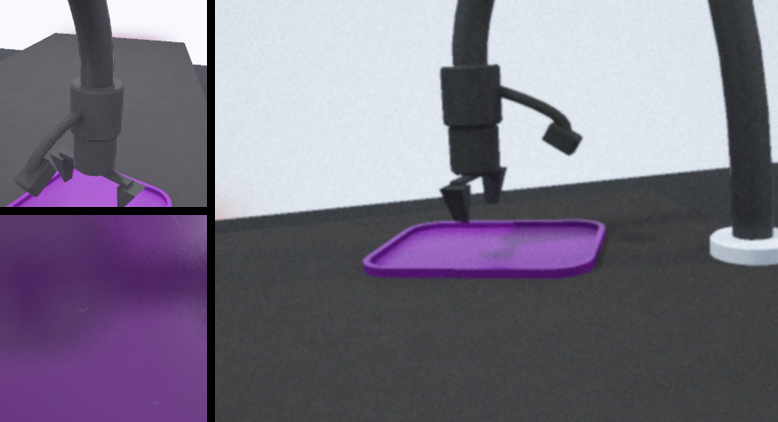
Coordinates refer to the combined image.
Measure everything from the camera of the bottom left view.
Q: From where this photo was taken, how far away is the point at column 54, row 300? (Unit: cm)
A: 14.1 cm.
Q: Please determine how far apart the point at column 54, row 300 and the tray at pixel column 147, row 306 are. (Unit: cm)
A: Around 3.0 cm, point to point.
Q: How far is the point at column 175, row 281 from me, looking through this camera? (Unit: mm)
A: About 133 mm.
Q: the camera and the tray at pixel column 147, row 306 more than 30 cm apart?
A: no
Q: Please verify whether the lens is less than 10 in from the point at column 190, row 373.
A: yes
